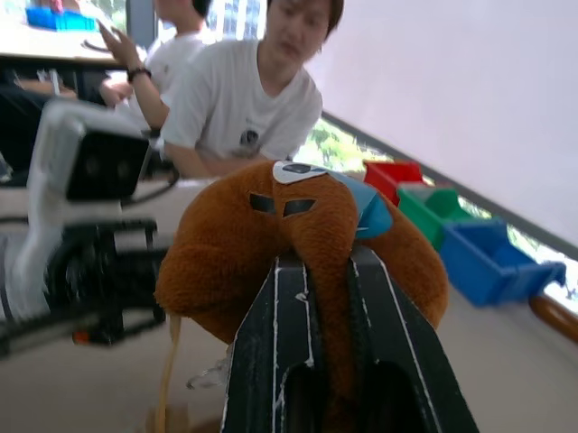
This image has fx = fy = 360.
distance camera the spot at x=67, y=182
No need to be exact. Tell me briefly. In this image, the depth of the spot at x=67, y=182 is roughly 17cm.
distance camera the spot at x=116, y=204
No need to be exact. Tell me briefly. In this image, the depth of the spot at x=116, y=204 is roughly 20cm.
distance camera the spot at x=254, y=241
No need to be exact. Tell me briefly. In this image, the depth of the spot at x=254, y=241 is roughly 10cm.
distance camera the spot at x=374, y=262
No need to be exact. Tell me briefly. In this image, the depth of the spot at x=374, y=262 is roughly 8cm.
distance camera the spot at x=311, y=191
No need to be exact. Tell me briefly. In this image, the depth of the spot at x=311, y=191 is roughly 10cm.
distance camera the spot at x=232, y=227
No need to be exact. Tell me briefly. In this image, the depth of the spot at x=232, y=227 is roughly 11cm.
